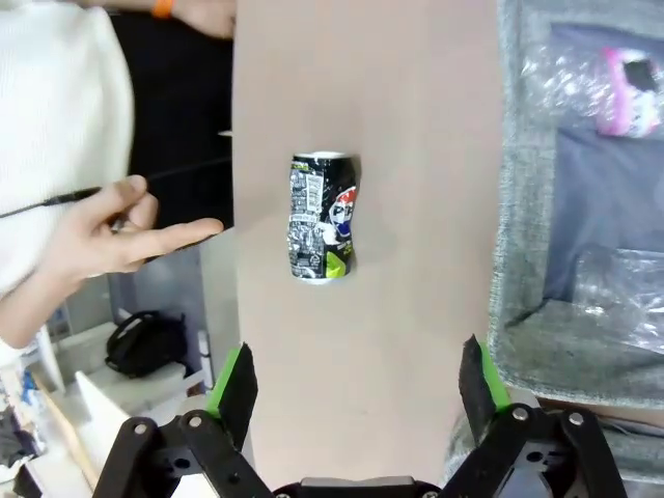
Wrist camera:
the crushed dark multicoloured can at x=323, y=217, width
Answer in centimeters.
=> roughly 5.5 cm
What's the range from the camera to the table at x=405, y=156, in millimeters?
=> About 300 mm from the camera.
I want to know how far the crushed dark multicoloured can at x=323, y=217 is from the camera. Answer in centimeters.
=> Approximately 31.1 cm.
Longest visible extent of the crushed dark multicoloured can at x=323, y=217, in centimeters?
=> Maybe 10.6 cm.
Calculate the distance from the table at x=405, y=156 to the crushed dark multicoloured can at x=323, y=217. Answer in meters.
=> About 0.085 m.
